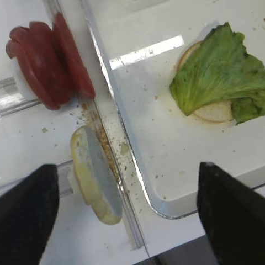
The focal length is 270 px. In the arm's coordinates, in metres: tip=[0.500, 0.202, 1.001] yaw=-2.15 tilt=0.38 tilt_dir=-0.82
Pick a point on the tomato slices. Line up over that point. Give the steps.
Tomato slices: pixel (49, 63)
Where the gripper would land: (111, 143)
Error right in the image ≈ -0.055 m
Error up in the image ≈ 0.076 m
Image right, in the arm's axes = (cos(yaw), sin(yaw)) = (cos(-2.15), sin(-2.15)) = (-0.547, -0.837)
Image up, in the arm's axes = (-sin(yaw), cos(yaw)) = (0.837, -0.547)
Move = error right × image right + error up × image up = -0.055 × (-0.547, -0.837) + 0.076 × (0.837, -0.547) = (0.094, 0.004) m
Goal = tip + move = (0.500, 0.202) + (0.094, 0.004) = (0.594, 0.206) m
Length of the move = √(0.094² + 0.004²) = 0.094 m
Lined up before moving (within 0.02 m)? 0.094 ≥ 0.02, so no
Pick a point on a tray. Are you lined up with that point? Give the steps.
Tray: pixel (181, 182)
Where the gripper would land: (111, 143)
Error right in the image ≈ 0.079 m
Error up in the image ≈ -0.045 m
Image right, in the arm's axes = (cos(yaw), sin(yaw)) = (cos(-2.15), sin(-2.15)) = (-0.547, -0.837)
Image up, in the arm's axes = (-sin(yaw), cos(yaw)) = (0.837, -0.547)
Move = error right × image right + error up × image up = 0.079 × (-0.547, -0.837) + (-0.045) × (0.837, -0.547) = (-0.081, -0.042) m
Goal = tip + move = (0.500, 0.202) + (-0.081, -0.042) = (0.419, 0.160) m
Length of the move = √((-0.081)² + (-0.042)²) = 0.091 m
Lined up (within 0.02 m)? 0.091 ≥ 0.02, so no
